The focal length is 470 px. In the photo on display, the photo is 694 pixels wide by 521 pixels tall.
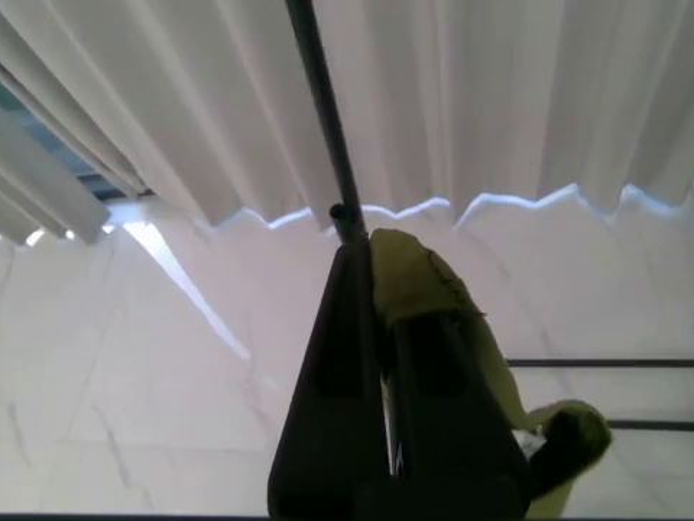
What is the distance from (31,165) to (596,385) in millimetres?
1751

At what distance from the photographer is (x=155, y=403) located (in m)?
1.325

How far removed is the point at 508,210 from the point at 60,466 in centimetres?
148.7

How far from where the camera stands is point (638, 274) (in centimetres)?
125.8

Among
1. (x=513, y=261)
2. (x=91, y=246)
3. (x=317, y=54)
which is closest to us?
(x=317, y=54)

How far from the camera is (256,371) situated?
132.1 cm

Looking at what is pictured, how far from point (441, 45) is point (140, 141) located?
2.908 feet

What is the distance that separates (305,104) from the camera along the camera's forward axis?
118.9 cm

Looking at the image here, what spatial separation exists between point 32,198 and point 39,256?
0.301 metres

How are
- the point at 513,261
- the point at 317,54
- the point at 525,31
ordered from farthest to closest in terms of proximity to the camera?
1. the point at 513,261
2. the point at 525,31
3. the point at 317,54

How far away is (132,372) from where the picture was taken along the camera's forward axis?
4.571 feet

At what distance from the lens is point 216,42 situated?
3.498 feet

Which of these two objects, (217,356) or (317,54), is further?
(217,356)

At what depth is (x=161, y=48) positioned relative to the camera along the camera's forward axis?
109.0cm

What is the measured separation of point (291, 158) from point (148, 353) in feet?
2.421

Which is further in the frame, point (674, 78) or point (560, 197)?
point (560, 197)

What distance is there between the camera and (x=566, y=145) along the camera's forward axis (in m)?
1.247

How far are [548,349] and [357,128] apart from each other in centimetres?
75.5

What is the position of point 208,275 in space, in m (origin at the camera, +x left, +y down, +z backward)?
(0.451, 0.051, -1.527)

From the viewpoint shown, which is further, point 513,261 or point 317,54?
point 513,261

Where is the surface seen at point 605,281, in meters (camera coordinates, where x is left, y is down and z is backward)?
(-0.689, 0.057, -1.266)

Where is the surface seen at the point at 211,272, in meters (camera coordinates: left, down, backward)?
(0.443, 0.042, -1.533)

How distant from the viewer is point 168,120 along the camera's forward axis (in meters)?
1.282
